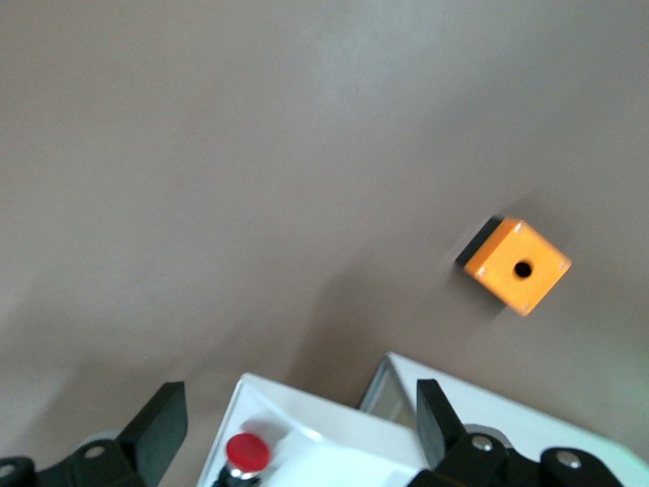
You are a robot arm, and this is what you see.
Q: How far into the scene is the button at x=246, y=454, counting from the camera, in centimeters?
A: around 31.9 cm
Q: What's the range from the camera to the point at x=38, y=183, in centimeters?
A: around 44.3 cm
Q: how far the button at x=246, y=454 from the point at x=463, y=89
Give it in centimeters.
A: around 42.6 cm
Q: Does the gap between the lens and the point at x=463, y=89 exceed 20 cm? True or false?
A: true
